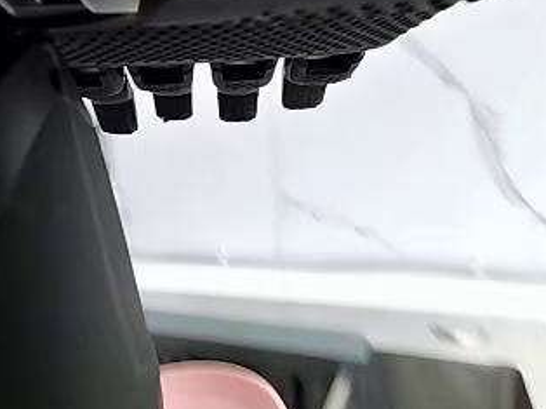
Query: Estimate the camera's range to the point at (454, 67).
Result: 421 millimeters.
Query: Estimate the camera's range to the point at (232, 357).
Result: 306 millimeters.
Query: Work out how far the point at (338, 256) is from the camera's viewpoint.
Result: 466 millimeters.
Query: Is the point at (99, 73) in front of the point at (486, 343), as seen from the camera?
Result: Yep.
